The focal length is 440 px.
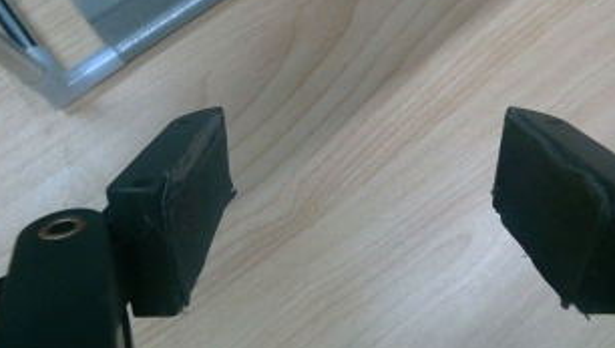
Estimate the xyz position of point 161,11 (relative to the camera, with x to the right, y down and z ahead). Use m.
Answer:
(-0.069, -0.077, 0.207)

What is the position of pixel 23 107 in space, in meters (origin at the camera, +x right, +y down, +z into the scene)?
(-0.126, -0.030, 0.200)

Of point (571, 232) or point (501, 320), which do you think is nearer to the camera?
point (571, 232)

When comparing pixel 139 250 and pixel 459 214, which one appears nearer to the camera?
pixel 139 250

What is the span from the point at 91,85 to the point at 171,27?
1.74 inches

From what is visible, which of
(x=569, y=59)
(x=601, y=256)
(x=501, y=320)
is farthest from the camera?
(x=569, y=59)

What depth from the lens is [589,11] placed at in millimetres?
214

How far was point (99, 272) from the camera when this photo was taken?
0.218ft

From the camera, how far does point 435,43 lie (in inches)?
8.23

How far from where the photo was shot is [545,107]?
20.4 cm

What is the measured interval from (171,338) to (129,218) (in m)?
0.125

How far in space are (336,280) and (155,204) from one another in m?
0.126

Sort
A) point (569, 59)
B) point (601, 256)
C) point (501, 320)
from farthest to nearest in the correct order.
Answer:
point (569, 59)
point (501, 320)
point (601, 256)

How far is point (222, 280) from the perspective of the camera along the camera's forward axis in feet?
0.620

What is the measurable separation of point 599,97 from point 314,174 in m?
0.148

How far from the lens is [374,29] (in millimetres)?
210

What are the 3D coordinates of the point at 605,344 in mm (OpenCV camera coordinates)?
(132, 75, 187)

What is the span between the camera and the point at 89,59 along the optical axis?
0.194 meters

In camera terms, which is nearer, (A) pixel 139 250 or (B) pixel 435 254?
(A) pixel 139 250

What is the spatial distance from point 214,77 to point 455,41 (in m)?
0.119

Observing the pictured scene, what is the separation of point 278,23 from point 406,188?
100mm

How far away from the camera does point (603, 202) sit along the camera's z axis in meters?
0.071

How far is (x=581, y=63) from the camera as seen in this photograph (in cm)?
20.9
